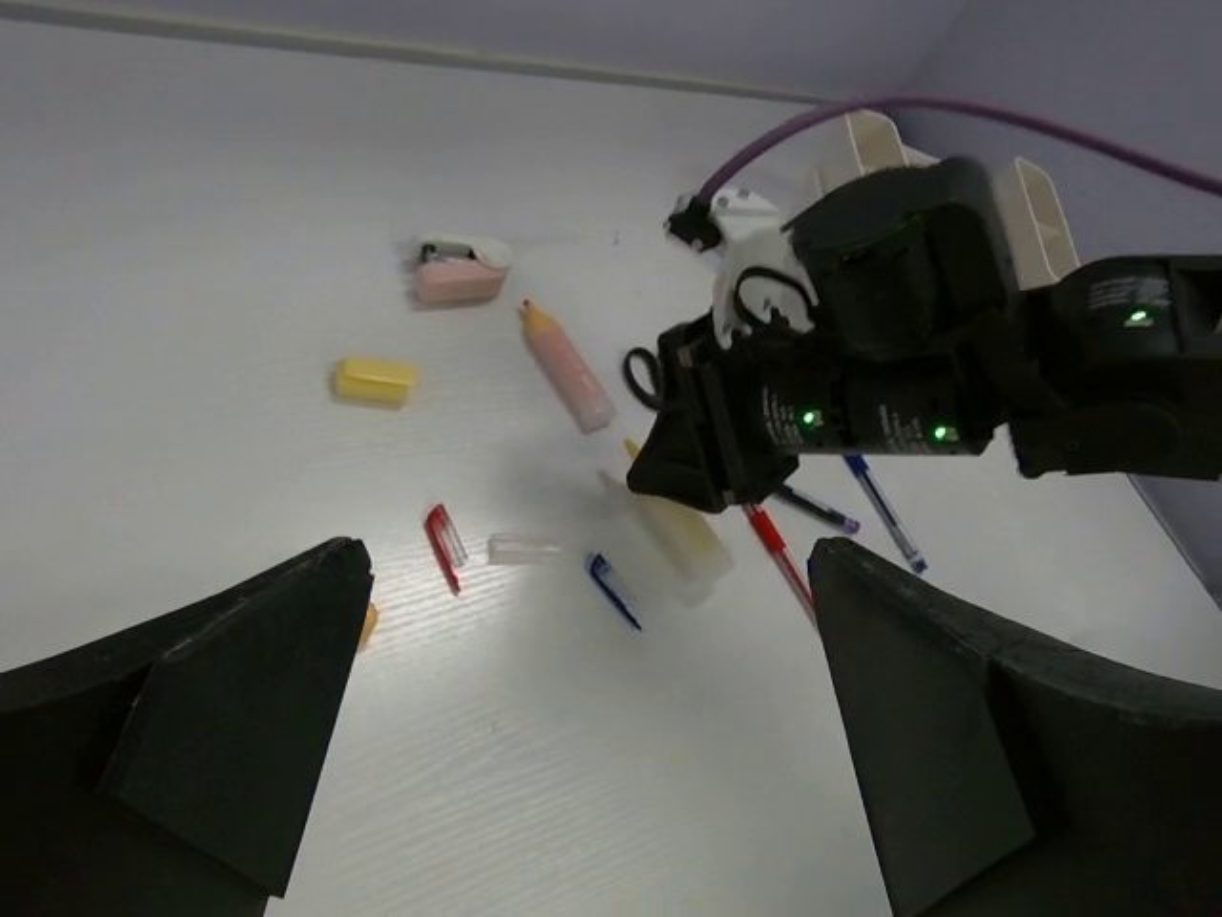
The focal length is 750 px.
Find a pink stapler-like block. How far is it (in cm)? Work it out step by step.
Position in the image: (461, 268)
Opposite edges: (415, 268), (508, 268)
Span in pixels = 508 - 415 = 93 px
Physical span ~ 6.0 cm
Distance from the camera = focal length * physical span / span in pixels = 750 * 6.0 / 93 = 48.4 cm
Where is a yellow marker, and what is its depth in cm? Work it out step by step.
Position in the image: (363, 377)
Opposite edges: (335, 373), (414, 385)
Span in pixels = sqrt((414 - 335)**2 + (385 - 373)**2) = 80 px
Physical span ~ 4.3 cm
Distance from the camera = focal length * physical span / span in pixels = 750 * 4.3 / 80 = 40.3 cm
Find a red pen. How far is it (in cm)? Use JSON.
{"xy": [766, 530], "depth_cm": 49.6}
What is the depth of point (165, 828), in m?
0.085
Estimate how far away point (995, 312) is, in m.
0.255
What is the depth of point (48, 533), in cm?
33.2
